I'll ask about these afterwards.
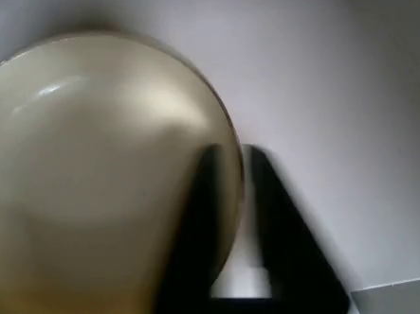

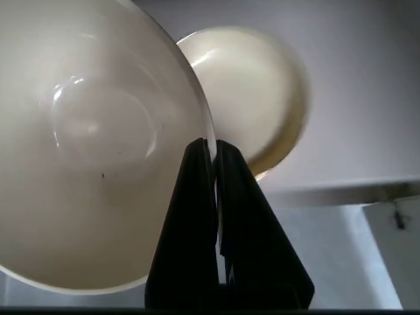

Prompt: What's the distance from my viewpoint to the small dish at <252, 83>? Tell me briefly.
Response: It's about 10.8 inches away.

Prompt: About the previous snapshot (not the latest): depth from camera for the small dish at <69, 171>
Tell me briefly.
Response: Somewhere near 6.4 inches.

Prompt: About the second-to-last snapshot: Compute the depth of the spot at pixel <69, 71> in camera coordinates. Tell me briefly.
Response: About 6.4 inches from the camera.

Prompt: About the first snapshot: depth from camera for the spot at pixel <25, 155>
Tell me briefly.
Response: Maybe 6.3 inches.

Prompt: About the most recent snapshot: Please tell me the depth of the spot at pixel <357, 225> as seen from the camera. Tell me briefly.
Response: I'd estimate 23.0 inches.

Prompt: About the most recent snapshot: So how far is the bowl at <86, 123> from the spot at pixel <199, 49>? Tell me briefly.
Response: Roughly 5.8 inches.

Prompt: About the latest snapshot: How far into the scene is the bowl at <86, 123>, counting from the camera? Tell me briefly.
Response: About 6.9 inches from the camera.

